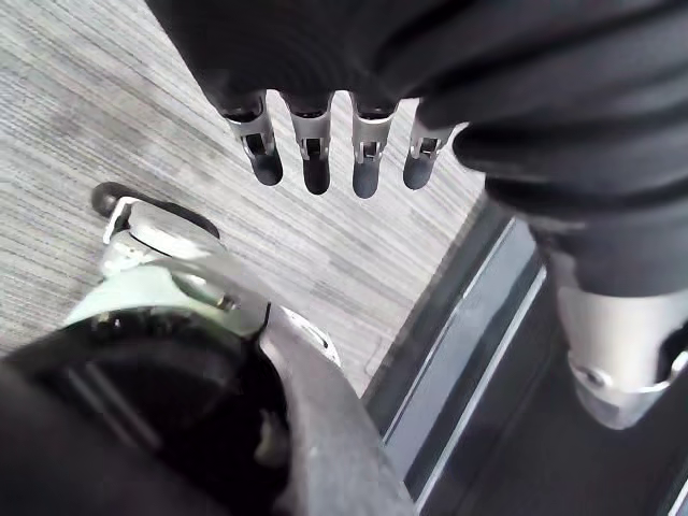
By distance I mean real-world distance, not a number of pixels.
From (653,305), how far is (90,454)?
0.474 ft

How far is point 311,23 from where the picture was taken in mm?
60

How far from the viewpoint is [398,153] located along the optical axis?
721 mm

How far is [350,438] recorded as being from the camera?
0.119 metres

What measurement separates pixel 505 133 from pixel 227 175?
1.936 ft

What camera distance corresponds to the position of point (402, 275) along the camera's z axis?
79.1 cm

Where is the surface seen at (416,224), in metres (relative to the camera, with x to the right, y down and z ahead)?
(0.151, -0.107, 0.779)

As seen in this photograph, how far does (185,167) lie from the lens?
0.548 metres

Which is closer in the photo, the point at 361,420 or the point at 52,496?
the point at 52,496

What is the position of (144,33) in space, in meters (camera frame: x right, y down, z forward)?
(-0.314, -0.352, 0.485)

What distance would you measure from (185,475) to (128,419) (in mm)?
28

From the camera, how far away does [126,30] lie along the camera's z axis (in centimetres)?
47.5

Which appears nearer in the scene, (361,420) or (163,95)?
(361,420)

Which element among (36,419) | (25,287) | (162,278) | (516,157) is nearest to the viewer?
(516,157)

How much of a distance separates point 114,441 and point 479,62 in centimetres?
13.0

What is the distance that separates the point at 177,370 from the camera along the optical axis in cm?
12.8

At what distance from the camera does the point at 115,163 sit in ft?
1.660

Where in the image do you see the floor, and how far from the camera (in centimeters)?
[130,108], 49.9 centimeters
